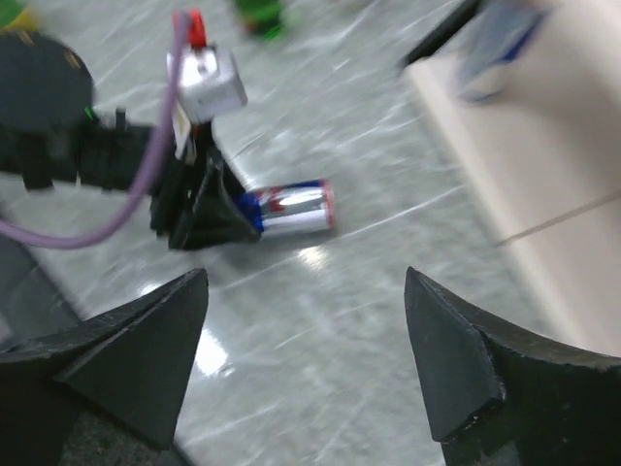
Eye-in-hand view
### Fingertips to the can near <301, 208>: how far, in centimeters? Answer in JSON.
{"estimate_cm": 23.1}

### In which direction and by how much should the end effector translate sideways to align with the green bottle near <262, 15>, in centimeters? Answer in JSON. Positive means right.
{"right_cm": -6.5}

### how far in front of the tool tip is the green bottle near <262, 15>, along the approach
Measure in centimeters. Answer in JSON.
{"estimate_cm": 41.2}

